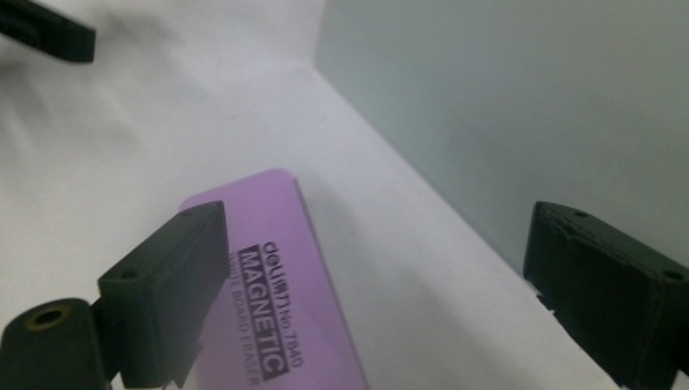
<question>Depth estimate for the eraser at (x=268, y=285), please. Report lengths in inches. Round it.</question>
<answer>5 inches</answer>
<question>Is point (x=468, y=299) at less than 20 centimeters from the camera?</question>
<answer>yep</answer>
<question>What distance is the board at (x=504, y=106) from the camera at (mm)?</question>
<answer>131 millimeters</answer>
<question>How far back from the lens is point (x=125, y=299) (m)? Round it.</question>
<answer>0.06 meters</answer>
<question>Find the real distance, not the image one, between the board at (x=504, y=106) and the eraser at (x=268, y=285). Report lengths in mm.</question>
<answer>108 millimeters</answer>
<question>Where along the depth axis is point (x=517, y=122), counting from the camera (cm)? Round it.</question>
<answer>13 centimeters</answer>
